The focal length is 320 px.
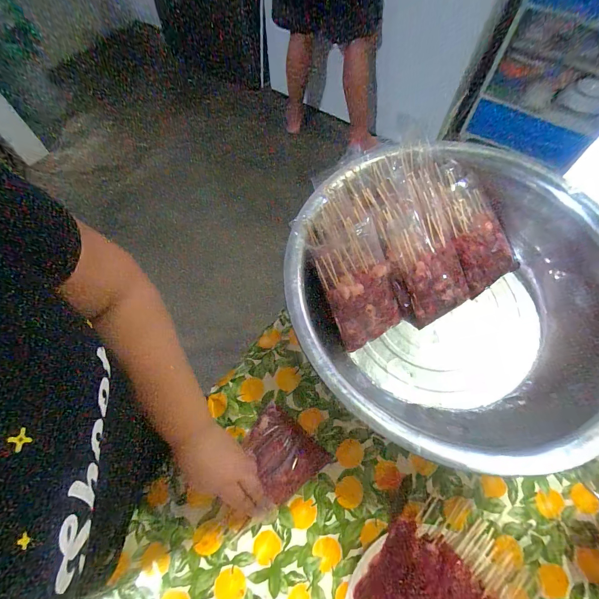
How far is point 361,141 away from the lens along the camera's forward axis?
59.1 centimetres

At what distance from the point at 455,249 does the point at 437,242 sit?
4.7 centimetres

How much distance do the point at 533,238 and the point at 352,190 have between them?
377 mm

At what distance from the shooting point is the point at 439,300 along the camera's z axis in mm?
637

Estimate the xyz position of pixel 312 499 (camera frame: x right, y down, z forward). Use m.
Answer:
(0.023, 0.337, 0.531)

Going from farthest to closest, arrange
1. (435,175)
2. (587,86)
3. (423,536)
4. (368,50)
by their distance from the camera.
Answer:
(587,86), (435,175), (423,536), (368,50)

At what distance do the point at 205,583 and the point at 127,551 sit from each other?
0.436 feet

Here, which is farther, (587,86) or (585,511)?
(587,86)

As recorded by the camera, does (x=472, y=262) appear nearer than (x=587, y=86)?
Yes

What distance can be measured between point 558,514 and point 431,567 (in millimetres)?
252

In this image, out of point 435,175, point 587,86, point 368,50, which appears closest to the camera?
point 368,50

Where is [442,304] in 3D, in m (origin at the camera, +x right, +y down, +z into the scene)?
(0.293, 0.009, 0.644)

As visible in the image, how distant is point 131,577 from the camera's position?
48.6 centimetres

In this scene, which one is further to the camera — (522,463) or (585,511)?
(585,511)

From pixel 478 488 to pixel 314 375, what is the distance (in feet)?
1.12

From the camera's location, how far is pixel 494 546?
46.3 cm

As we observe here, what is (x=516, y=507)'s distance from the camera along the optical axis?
519 mm

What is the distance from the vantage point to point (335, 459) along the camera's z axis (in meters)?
0.56

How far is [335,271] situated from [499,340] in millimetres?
367

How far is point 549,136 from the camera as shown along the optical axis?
1.60 m

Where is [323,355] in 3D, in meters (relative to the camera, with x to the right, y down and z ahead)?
(0.037, 0.087, 0.493)

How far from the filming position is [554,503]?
52.0 cm

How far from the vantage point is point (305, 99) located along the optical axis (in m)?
0.40
